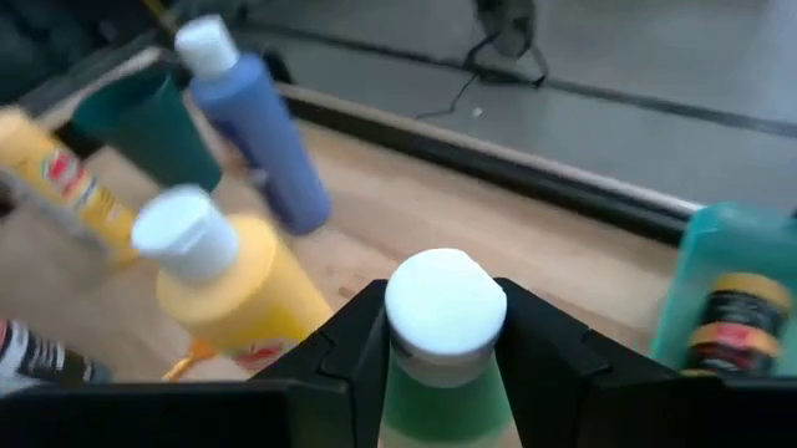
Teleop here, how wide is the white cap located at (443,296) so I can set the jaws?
~0.025 metres
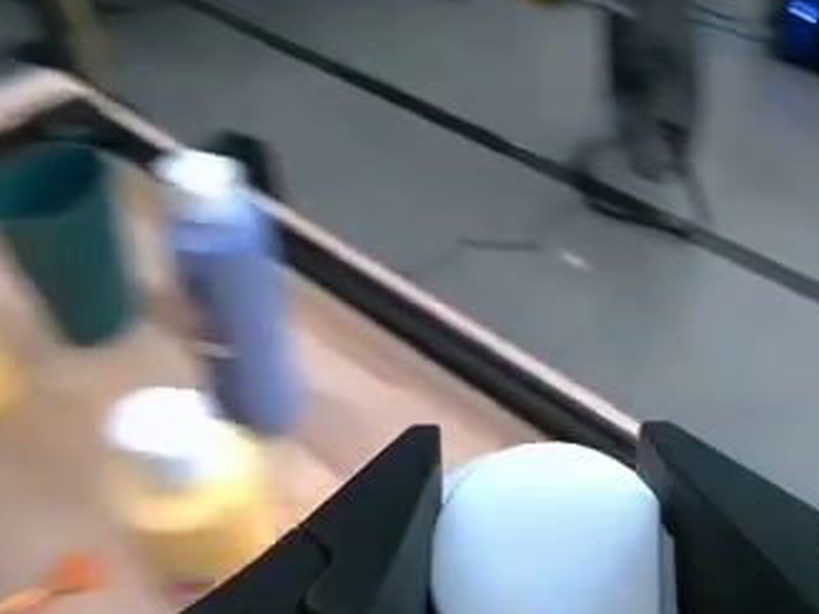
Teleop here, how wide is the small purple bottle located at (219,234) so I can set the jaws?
~0.047 metres
